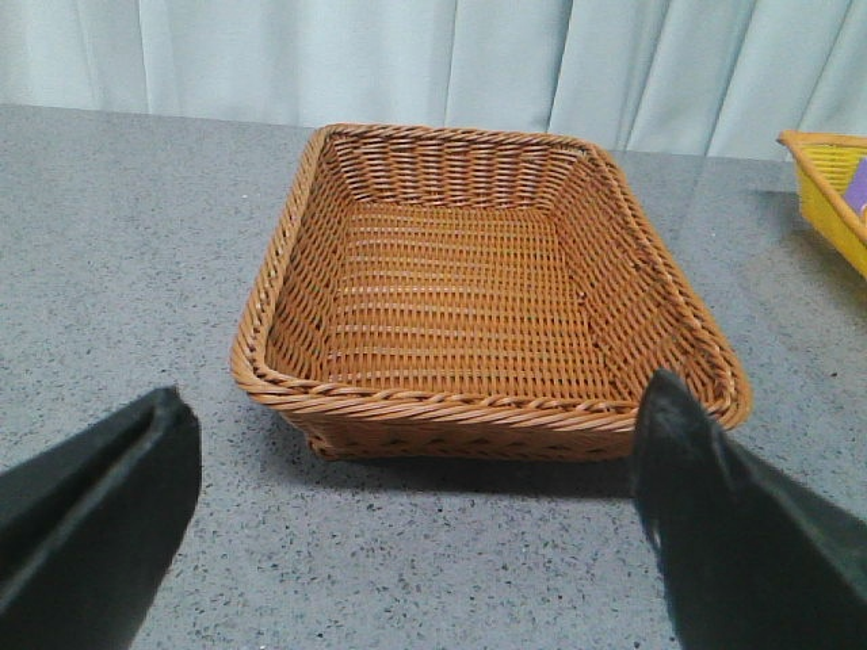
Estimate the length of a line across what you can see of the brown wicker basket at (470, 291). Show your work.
Actual span: about 24.0 cm
Opposite edges: (253, 291), (694, 293)
Apparent span = sqrt((694 - 253)^2 + (293 - 291)^2) = 441 px
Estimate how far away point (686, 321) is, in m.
0.354
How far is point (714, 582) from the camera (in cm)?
8.4
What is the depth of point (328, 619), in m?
0.268
